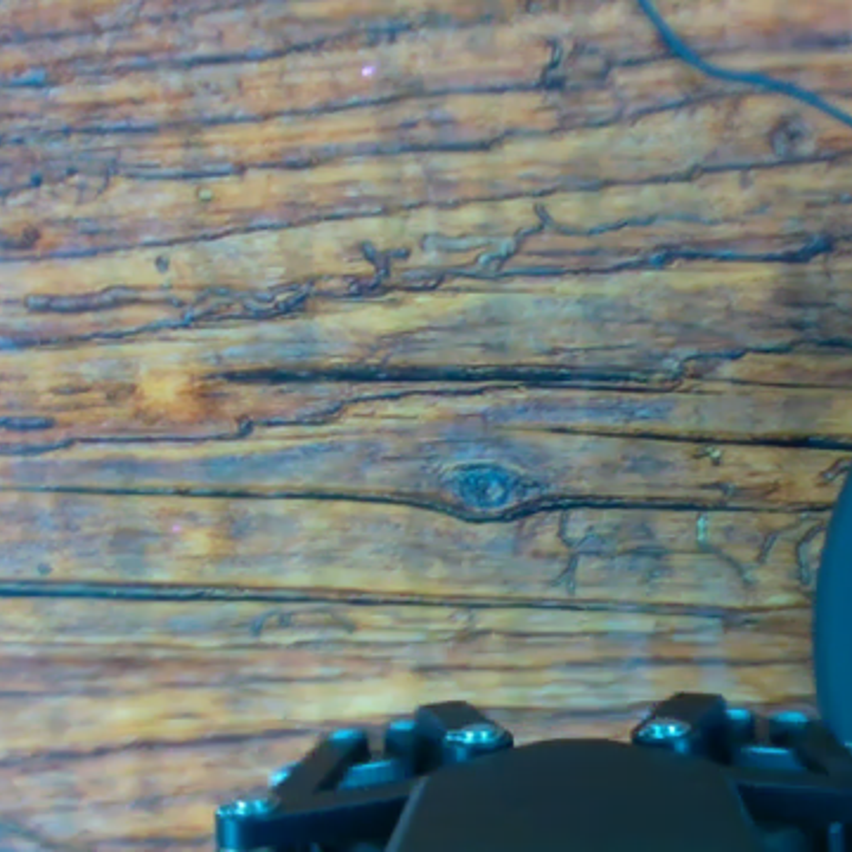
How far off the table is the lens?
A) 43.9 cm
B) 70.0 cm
A
